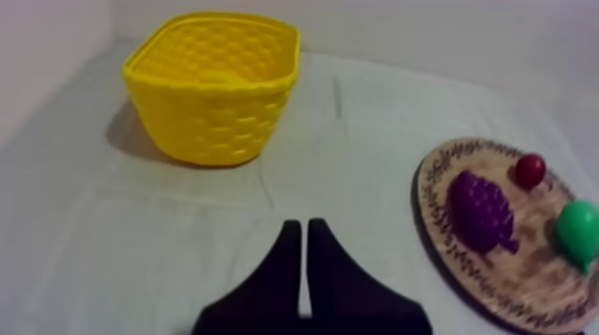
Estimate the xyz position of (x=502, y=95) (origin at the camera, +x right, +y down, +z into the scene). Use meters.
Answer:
(0.460, -0.169, 0.670)

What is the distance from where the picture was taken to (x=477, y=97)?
63.6 centimetres

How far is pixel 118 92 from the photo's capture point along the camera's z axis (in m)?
0.491

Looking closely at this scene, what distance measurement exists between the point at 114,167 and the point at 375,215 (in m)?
0.312

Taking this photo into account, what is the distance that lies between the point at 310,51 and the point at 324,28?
56 millimetres

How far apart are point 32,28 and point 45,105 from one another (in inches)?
5.10

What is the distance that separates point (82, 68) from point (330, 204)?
0.524 meters

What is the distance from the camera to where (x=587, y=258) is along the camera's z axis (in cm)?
32.5

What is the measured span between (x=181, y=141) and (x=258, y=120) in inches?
3.43

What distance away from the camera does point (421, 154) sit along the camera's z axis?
0.473 metres

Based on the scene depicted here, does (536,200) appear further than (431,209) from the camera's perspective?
Yes

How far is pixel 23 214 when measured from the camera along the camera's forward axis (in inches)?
11.69

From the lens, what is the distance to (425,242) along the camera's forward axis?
1.169 feet

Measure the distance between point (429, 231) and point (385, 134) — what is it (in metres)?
0.189

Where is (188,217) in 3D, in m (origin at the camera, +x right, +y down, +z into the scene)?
(-0.114, 0.049, 0.340)

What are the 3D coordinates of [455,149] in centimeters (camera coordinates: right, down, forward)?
(23.1, -3.1, 47.1)

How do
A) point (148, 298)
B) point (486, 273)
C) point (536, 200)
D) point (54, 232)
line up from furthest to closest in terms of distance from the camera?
1. point (536, 200)
2. point (486, 273)
3. point (54, 232)
4. point (148, 298)

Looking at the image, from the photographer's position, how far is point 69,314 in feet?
0.762

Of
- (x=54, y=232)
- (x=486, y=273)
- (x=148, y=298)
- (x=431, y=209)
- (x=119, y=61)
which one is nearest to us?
(x=148, y=298)

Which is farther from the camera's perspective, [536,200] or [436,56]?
[436,56]

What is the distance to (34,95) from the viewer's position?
16.41 inches

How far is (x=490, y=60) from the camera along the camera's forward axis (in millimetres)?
640

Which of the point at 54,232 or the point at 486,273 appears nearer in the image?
the point at 54,232
